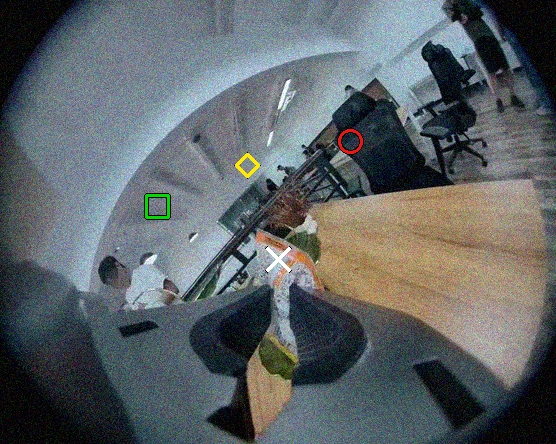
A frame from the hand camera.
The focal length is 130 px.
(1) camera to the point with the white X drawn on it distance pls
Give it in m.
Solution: 0.11
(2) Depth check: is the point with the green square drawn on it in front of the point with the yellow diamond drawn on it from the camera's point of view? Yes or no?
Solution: Yes
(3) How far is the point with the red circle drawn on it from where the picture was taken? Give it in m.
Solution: 0.84
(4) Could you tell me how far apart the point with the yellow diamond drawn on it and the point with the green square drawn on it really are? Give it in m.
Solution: 3.95
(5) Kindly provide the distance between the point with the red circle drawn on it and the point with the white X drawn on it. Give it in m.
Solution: 1.11
